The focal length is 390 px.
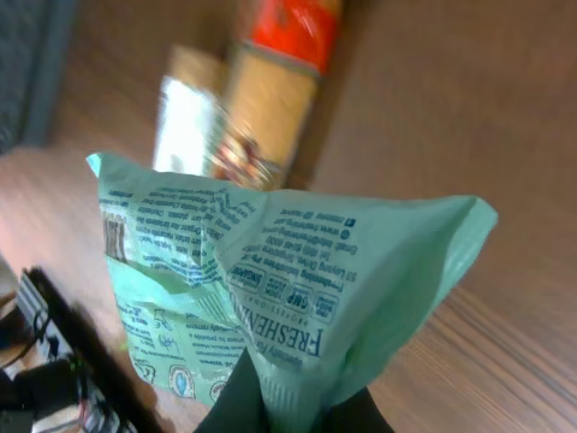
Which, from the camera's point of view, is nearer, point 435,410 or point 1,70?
point 435,410

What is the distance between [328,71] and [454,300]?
0.640 ft

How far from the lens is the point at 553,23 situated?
0.733 ft

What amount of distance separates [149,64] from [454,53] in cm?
32.1

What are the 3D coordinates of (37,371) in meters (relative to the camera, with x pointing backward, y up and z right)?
(-0.469, -0.185, -0.301)

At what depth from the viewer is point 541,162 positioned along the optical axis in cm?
23.1

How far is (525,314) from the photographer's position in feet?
0.79

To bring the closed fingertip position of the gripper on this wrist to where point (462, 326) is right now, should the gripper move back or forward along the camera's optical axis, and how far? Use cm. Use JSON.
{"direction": "forward", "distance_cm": 16.7}

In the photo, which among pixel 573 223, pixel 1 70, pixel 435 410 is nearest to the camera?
pixel 573 223

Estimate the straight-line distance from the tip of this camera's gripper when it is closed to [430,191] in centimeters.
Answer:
20.6

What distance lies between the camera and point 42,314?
54.8 centimetres

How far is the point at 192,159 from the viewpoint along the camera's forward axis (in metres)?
0.35

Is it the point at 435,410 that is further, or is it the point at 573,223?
the point at 435,410

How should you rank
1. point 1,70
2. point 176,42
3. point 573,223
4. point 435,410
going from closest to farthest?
point 573,223, point 435,410, point 176,42, point 1,70

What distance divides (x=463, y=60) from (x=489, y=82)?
0.02 meters

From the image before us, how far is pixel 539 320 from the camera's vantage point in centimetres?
23.6

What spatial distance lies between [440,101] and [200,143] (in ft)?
0.67

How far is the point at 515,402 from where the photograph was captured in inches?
9.66

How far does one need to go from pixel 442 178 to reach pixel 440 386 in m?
0.15

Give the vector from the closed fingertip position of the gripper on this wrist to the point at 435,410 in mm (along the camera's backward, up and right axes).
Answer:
(-180, -104, 104)

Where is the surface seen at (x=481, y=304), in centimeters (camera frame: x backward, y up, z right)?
(-25.4, -5.8, 12.7)

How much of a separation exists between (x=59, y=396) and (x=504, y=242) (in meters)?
0.51

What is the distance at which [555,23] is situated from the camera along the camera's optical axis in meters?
0.22

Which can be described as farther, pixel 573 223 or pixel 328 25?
pixel 328 25

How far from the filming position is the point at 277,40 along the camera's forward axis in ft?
0.94

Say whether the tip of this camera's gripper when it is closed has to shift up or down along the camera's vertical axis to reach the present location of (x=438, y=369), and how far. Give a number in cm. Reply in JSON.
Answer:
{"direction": "down", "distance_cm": 7.3}

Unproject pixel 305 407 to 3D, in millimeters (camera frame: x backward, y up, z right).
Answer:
(-69, -34, 3)
